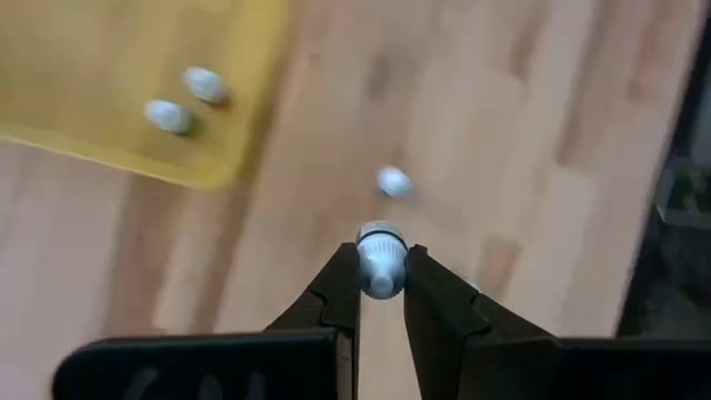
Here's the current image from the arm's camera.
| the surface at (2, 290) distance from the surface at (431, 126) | 33.2 cm. |
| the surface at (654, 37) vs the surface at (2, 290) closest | The surface at (2, 290). |
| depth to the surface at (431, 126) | 29.2 cm. |
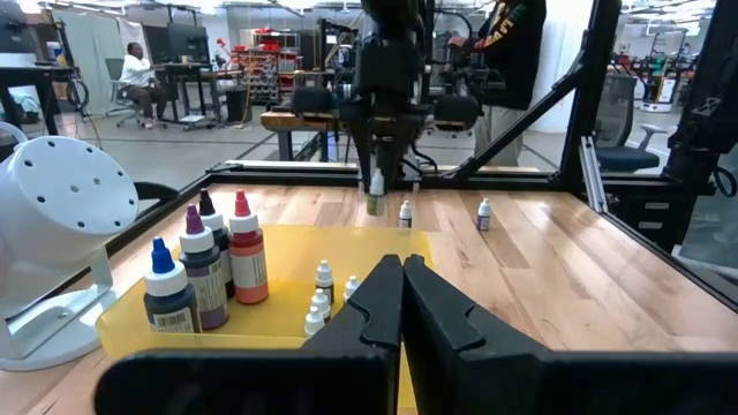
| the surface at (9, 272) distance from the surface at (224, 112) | 473.7 cm. |
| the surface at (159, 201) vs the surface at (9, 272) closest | The surface at (9, 272). |
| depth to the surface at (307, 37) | 395.4 cm. |
